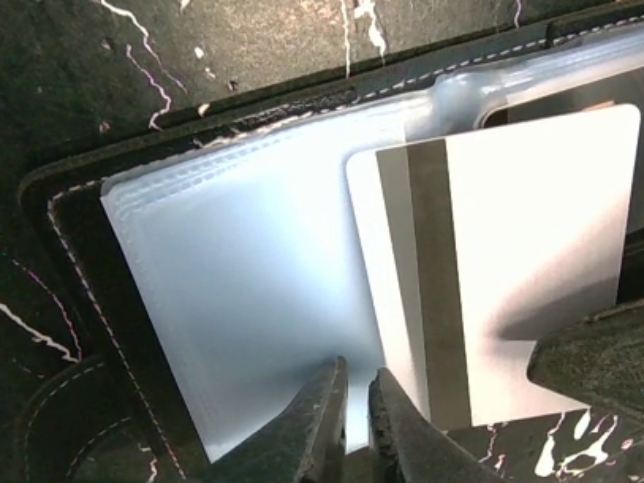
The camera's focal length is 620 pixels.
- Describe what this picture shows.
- A dark, stitched wallet or card holder lies open on a black surface with white and purplish vein-like streaks, showing clear plastic sleeves inside. A pale card with a dark stripe rests over the sleeves. Dark gripper fingers reach in from the bottom and the right.
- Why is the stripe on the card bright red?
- The stripe on the card isn't red; it is a dark grey-brown.
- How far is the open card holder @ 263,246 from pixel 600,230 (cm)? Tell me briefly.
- Close to 6.9 cm.
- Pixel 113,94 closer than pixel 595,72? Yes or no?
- Yes
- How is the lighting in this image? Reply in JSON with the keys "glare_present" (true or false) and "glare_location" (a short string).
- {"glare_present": true, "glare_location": "on the clear plastic sleeves"}
